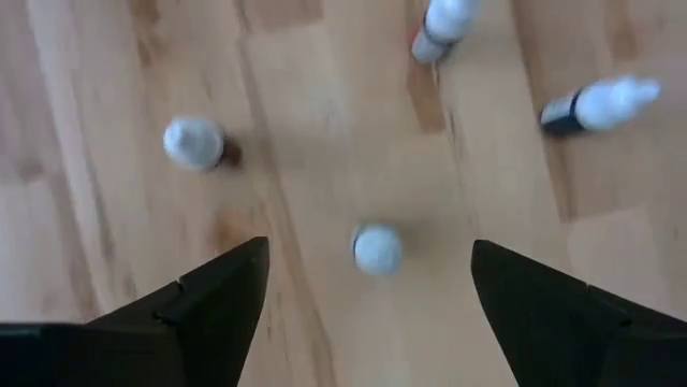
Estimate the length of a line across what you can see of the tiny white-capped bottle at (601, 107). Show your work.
Physical span: about 1.9 cm
Edge pixels: (591, 84), (611, 129)
Apparent span = sqrt((611 - 591)^2 + (129 - 84)^2) = 49 px
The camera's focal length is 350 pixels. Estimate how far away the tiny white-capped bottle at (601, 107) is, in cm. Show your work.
Distance = focal length * physical span / apparent span = 350 * 1.9 / 49 = 13.6 cm
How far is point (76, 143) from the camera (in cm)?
16.1
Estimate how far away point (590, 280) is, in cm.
17.0
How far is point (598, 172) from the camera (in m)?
0.167
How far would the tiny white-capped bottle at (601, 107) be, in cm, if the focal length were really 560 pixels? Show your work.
Distance = focal length * physical span / apparent span = 560 * 1.9 / 49 = 21.7 cm
